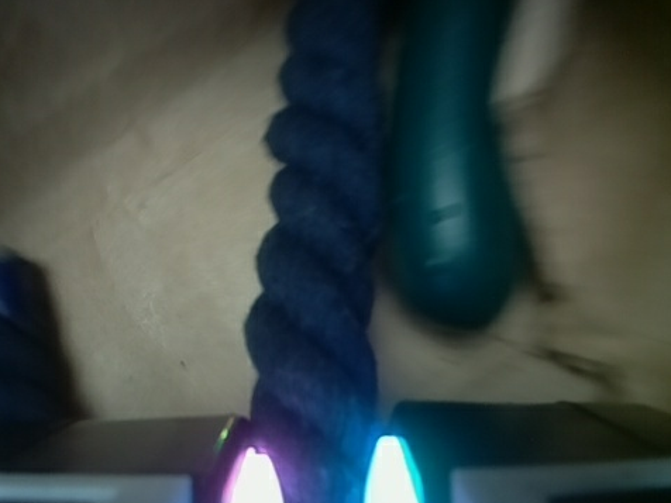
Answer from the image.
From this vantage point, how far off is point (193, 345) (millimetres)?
97 mm

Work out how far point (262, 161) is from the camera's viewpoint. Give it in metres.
0.102 m

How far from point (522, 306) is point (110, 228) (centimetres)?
9.0 cm

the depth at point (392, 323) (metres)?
0.099 m

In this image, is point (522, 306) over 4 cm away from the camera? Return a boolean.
true

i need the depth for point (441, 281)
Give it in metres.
0.085 m

